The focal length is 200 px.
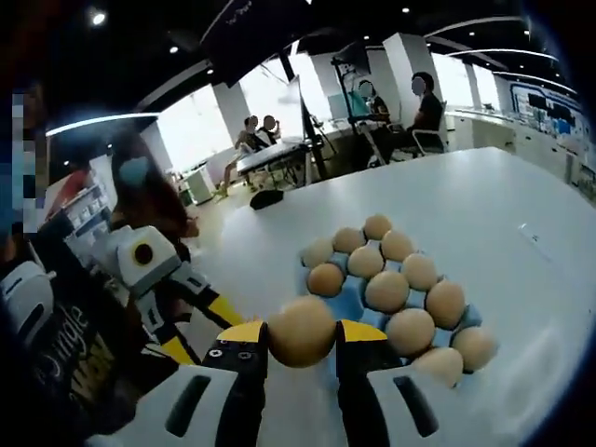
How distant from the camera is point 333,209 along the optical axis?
0.43 metres

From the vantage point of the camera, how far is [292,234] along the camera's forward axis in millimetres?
387

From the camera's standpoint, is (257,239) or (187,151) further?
(187,151)

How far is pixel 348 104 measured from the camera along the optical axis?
1.45 m

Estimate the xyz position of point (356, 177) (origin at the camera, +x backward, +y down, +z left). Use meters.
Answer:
(-0.554, -0.159, -0.163)

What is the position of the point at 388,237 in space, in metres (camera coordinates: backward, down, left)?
(-0.219, 0.007, -0.105)

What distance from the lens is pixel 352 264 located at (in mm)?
209

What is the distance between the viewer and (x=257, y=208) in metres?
0.55

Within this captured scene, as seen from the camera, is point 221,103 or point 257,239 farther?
point 221,103

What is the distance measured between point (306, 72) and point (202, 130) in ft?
9.28

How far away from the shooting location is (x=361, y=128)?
1.77 metres

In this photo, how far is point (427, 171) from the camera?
1.516 ft

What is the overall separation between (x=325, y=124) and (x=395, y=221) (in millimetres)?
3205

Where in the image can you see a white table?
(484, 205)

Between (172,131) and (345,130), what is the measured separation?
4429mm

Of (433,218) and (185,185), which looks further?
(185,185)

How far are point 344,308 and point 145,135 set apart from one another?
6205 millimetres

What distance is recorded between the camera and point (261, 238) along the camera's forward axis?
1.344 feet
